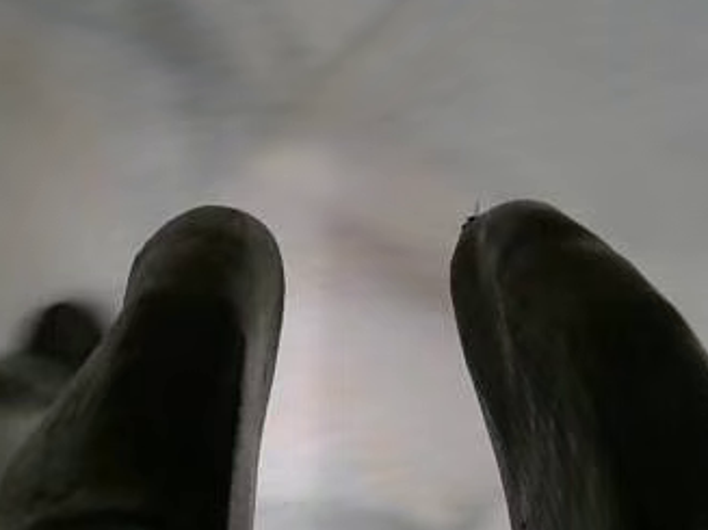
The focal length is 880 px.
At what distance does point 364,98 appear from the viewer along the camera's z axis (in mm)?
634

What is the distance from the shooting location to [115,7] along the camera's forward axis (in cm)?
60.6

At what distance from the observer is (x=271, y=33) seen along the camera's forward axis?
620 mm

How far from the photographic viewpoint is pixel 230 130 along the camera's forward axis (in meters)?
0.620

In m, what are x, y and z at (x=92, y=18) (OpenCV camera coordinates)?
(-0.178, -0.166, 0.604)

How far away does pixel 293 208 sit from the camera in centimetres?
62.8

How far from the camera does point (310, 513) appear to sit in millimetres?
645

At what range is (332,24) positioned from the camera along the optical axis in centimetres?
62.6

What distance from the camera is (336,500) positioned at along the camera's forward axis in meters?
0.646

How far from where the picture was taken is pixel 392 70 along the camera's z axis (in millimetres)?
638
